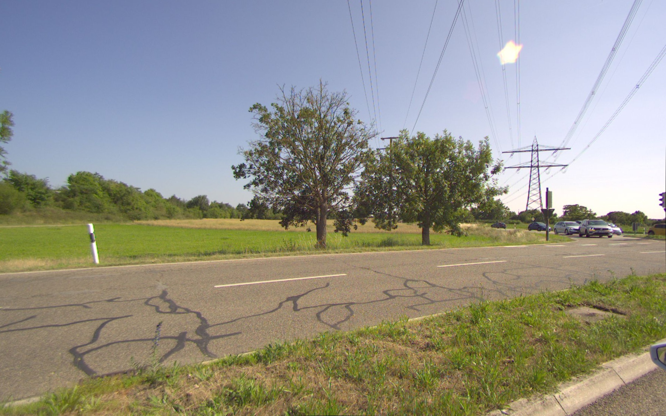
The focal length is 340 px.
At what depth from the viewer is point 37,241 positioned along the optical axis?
66.9 feet

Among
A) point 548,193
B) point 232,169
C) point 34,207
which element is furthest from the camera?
point 34,207

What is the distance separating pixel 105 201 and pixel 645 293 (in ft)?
262

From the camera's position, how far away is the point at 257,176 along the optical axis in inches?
620

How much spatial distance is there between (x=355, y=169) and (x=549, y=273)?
27.2 ft

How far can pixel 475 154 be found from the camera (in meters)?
18.3

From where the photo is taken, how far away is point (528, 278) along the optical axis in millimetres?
7651

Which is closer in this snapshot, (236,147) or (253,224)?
(236,147)

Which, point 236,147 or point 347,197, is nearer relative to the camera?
point 236,147

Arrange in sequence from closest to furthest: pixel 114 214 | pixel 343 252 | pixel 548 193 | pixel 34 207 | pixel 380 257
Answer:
pixel 380 257, pixel 343 252, pixel 548 193, pixel 34 207, pixel 114 214

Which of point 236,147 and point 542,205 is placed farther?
point 542,205

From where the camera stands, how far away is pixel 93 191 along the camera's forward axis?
69205mm

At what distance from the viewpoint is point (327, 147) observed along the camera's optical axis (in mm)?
14465

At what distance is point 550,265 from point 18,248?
885 inches

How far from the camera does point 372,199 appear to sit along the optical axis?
1672cm

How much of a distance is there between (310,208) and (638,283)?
11.9 meters

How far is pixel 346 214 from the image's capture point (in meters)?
15.6

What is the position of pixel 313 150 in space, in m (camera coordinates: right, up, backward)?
(-0.86, 2.26, -13.50)

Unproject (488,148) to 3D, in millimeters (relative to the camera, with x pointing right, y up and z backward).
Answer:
(7475, 2904, -16690)

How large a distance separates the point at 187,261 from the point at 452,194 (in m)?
14.0

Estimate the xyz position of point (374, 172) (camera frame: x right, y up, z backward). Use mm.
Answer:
(2039, 1938, -18050)

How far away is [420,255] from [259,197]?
23.5 feet

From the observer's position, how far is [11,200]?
4702 centimetres
